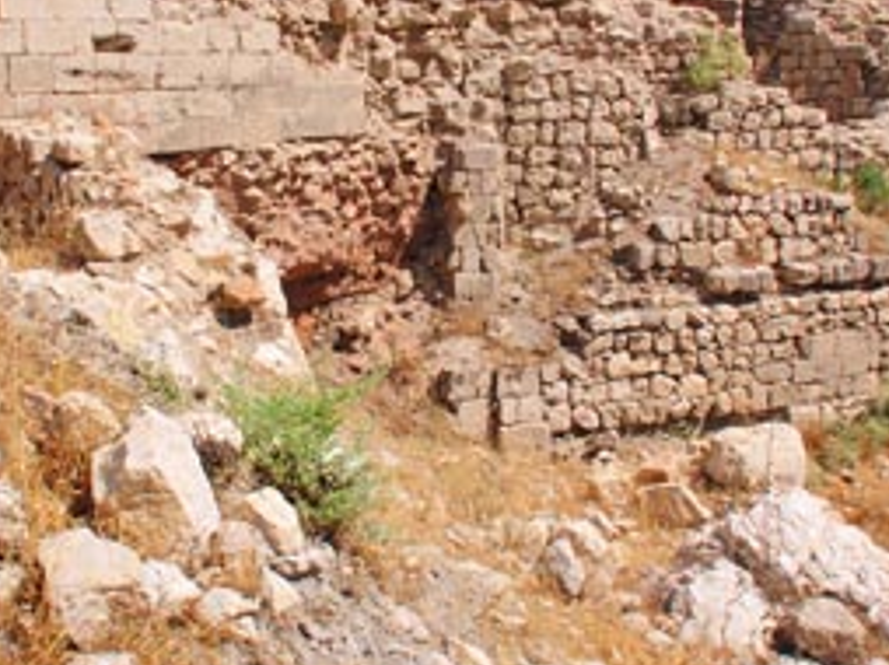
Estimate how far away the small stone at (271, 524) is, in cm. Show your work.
Edges: (244, 492), (303, 552)
True span ≈ 29.5 cm
Span in pixels = √((303 − 244)² + (552 − 492)²) = 84 px
Focal length ≈ 1260 px
Distance from the camera = focal length × true span / span in pixels = 1260 × 29.5 / 84 = 442.5 cm
